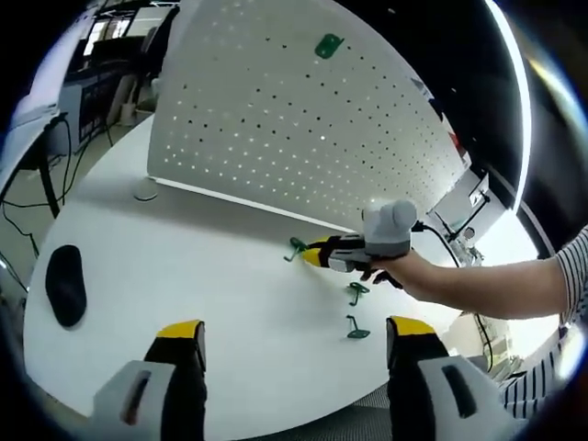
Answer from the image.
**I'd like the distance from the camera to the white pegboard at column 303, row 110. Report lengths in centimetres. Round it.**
I'd say 26 cm.

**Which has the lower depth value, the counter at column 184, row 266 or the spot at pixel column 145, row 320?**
The spot at pixel column 145, row 320 is the nearer one.

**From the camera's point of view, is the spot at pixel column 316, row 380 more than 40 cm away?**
no

